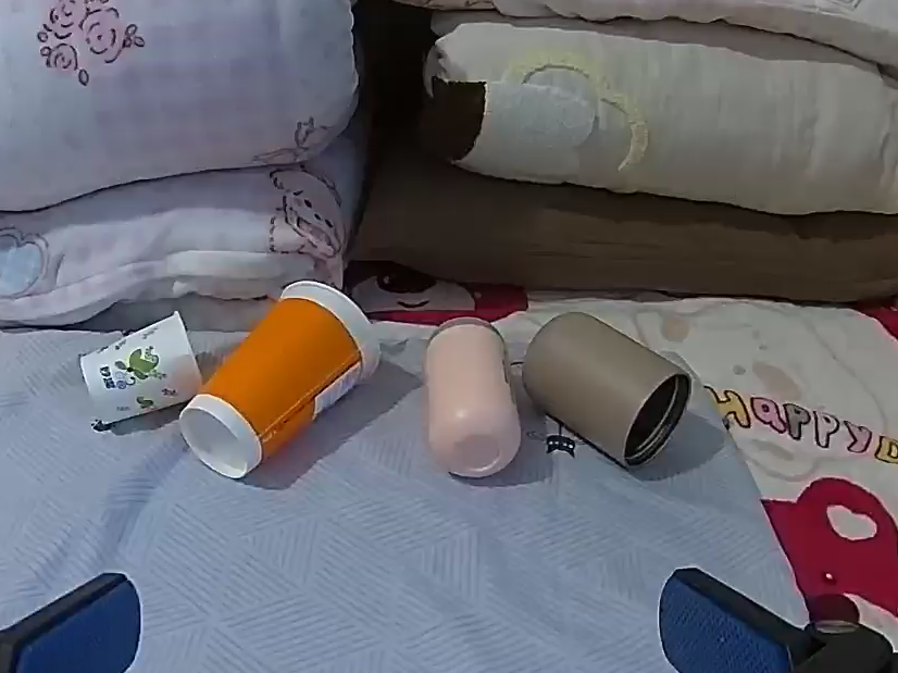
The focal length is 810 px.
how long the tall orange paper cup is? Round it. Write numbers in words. fifteen centimetres
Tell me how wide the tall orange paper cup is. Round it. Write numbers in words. seven centimetres
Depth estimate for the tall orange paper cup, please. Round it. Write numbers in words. fifty-four centimetres
